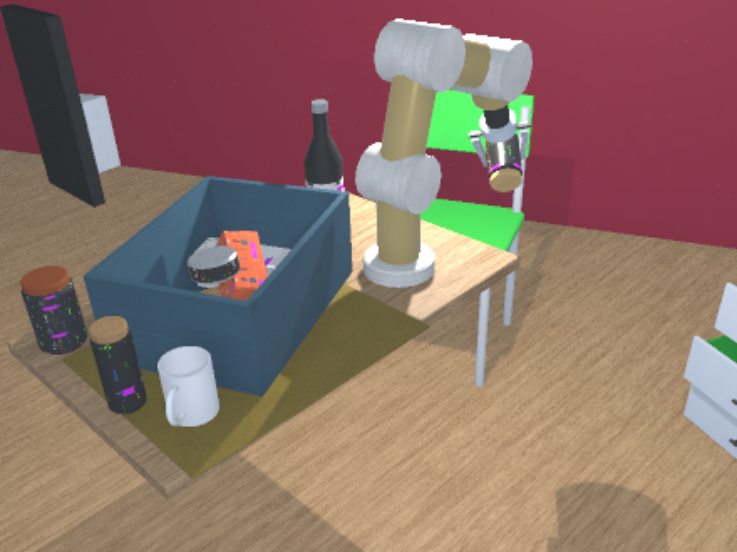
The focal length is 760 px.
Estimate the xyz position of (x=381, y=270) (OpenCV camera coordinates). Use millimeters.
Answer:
(21, -11, 1433)

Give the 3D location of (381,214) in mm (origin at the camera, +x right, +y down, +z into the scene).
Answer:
(21, -112, 1410)

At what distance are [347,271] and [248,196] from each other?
9.51 inches

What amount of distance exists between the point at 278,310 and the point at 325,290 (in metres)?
0.197

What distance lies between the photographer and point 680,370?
2608mm

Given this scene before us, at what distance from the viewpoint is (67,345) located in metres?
1.277

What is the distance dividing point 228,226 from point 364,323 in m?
0.380

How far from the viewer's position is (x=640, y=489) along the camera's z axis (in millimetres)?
2162

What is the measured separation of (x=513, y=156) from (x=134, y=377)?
923 mm

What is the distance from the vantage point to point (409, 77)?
1.304 metres

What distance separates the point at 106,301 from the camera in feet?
3.899

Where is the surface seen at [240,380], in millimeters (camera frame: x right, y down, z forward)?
(-201, 163, 1173)

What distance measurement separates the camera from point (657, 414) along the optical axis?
2427 mm

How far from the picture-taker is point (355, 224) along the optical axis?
1.669 m

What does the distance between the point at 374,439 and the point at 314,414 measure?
9.00 inches

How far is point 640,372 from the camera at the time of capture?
2.605m

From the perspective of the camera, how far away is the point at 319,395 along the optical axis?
1175mm

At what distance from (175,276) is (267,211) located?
0.719ft
